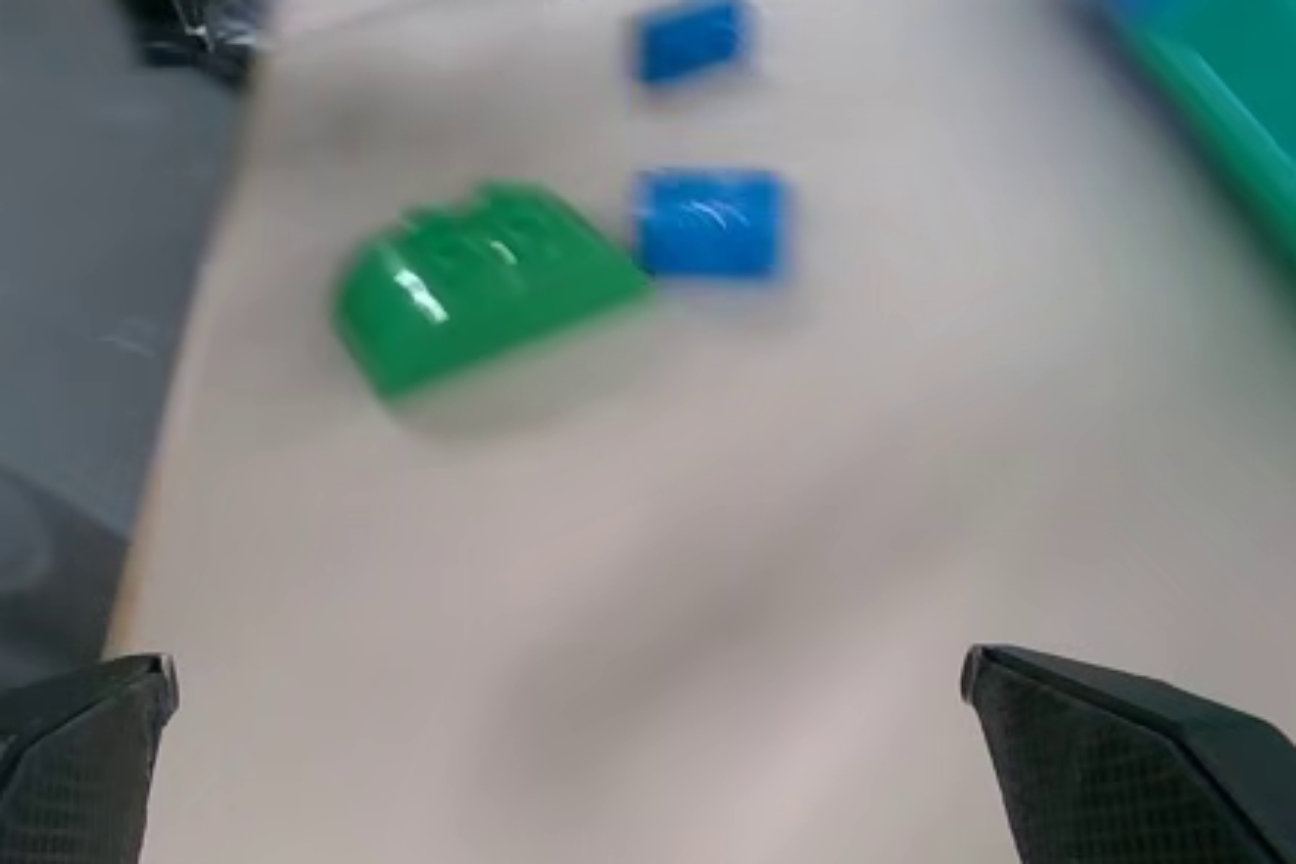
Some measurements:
Q1. If a tracker's offset is estimated x minus true x (rightward positive), and it put the estimate on the small blue block near column 703, row 224 when the truth was the green block near column 456, row 286, is the offset positive or negative?
A1. Positive.

Q2. Which side of the small blue block near column 703, row 224 is the green block near column 456, row 286 on, right or left?
A2. Left.

